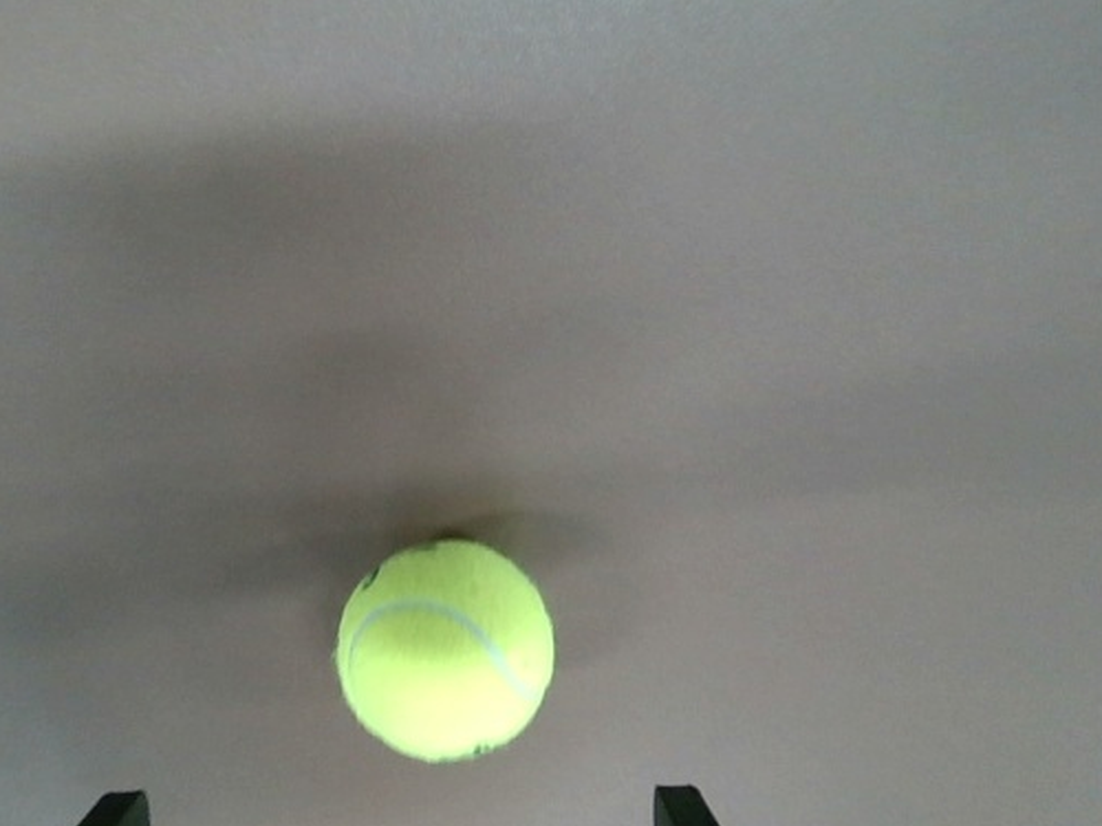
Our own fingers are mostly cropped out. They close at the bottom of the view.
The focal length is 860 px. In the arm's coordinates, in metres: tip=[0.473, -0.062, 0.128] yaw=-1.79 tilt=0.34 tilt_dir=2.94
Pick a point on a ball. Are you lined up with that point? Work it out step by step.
Ball: pixel (446, 650)
Going straight down, the gripper lands at: (420, 493)
Error right in the image ≈ 0.008 m
Error up in the image ≈ -0.027 m
Image right, in the arm's axes = (cos(yaw), sin(yaw)) = (cos(-1.79), sin(-1.79)) = (-0.217, -0.976)
Image up, in the arm's axes = (-sin(yaw), cos(yaw)) = (0.976, -0.217)
Move = error right × image right + error up × image up = 0.008 × (-0.217, -0.976) + (-0.027) × (0.976, -0.217) = (-0.028, -0.002) m
New position = tip + move = (0.473, -0.062) + (-0.028, -0.002) = (0.445, -0.064) m
Distance to move = √((-0.028)² + (-0.002)²) = 0.028 m
Lined up (within 0.02 m)? 0.028 ≥ 0.02, so no
